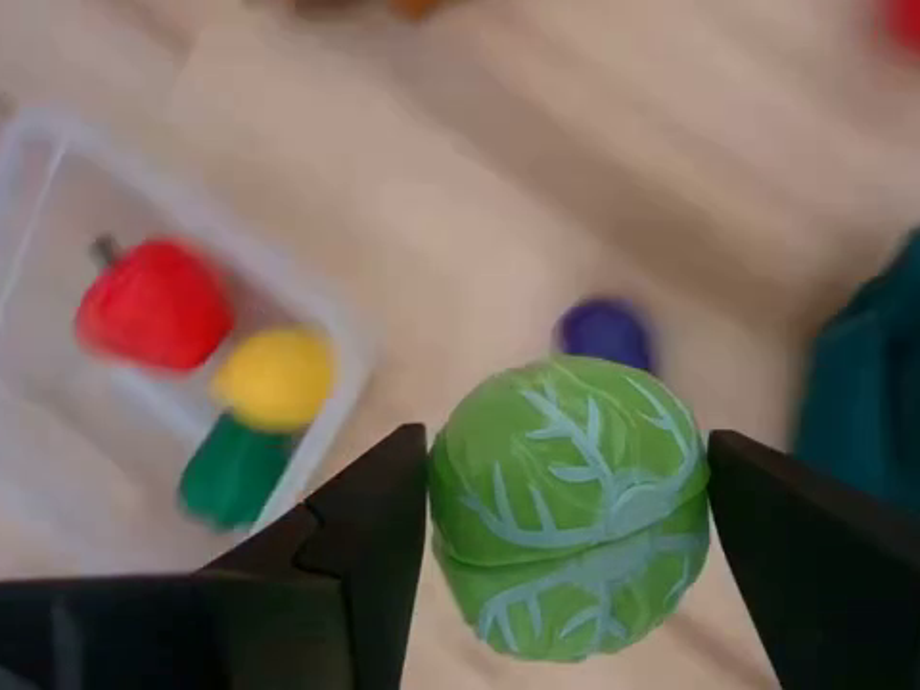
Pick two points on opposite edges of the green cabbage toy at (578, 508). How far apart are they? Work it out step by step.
Physical span ≈ 4.4 cm
Endpoints: (432, 508), (708, 508)
Span in pixels = 708 − 432 = 276 px
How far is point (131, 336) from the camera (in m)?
0.258
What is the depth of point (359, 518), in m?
0.072
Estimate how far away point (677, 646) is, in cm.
27.9
